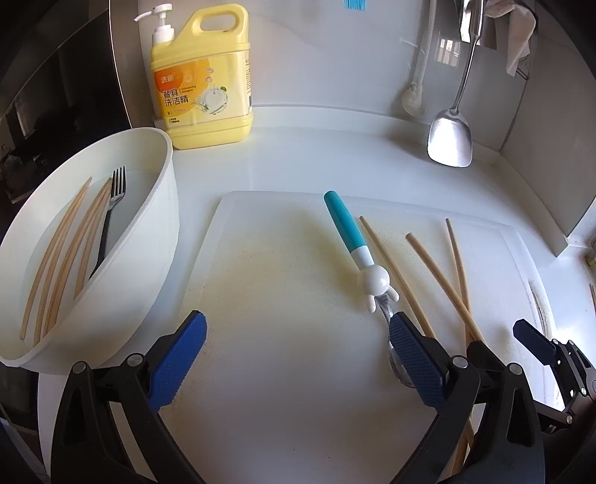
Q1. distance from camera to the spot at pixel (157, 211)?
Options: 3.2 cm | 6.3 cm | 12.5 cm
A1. 12.5 cm

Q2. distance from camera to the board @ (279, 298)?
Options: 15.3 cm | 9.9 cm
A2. 15.3 cm

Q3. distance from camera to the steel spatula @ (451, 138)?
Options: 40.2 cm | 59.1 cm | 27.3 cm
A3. 27.3 cm

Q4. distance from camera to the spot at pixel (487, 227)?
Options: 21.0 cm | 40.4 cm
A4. 21.0 cm

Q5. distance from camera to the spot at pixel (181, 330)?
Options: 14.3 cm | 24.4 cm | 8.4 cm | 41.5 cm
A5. 8.4 cm

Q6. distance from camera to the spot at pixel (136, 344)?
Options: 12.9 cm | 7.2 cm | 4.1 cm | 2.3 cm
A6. 12.9 cm

